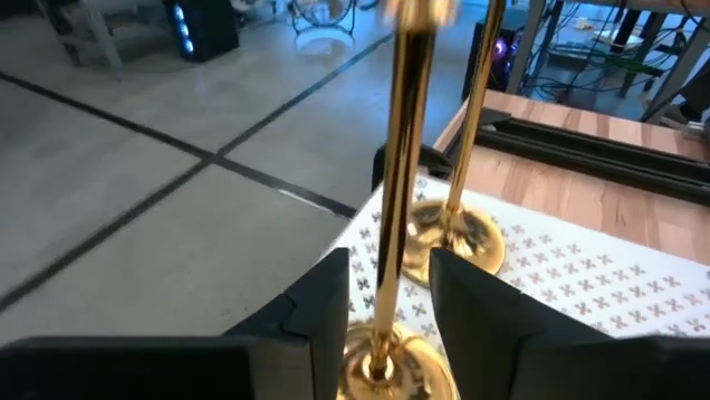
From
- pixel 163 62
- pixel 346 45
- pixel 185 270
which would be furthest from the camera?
pixel 346 45

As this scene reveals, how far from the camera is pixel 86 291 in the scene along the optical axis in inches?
52.77

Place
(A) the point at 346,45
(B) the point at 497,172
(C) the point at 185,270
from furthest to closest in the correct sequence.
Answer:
(A) the point at 346,45 → (C) the point at 185,270 → (B) the point at 497,172

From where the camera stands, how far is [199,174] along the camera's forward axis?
1.875 m

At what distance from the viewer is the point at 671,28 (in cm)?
221.7

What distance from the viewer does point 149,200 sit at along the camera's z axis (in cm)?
172.3

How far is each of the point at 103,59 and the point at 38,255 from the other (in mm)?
2234

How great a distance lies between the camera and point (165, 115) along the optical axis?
2335 mm

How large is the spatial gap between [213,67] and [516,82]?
7.533 feet

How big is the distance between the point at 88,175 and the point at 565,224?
2221 mm

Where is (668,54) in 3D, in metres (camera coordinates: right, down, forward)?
(1.999, -0.930, 2.278)

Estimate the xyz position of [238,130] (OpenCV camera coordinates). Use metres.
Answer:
(-0.705, -0.422, 2.199)

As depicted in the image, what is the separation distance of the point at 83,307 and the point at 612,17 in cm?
375.8

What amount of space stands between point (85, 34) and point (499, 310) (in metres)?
3.574

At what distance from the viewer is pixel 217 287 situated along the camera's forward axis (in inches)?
53.36

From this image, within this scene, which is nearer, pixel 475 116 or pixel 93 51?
pixel 475 116

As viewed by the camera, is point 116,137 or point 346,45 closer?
point 116,137

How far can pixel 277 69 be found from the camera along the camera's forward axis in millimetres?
2878

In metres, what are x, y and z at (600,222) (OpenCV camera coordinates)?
(0.297, 0.028, 0.432)

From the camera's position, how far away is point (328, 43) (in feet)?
10.879

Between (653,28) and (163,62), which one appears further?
(163,62)

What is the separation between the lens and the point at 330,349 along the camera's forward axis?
0.073 m

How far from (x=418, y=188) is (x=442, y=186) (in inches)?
0.72
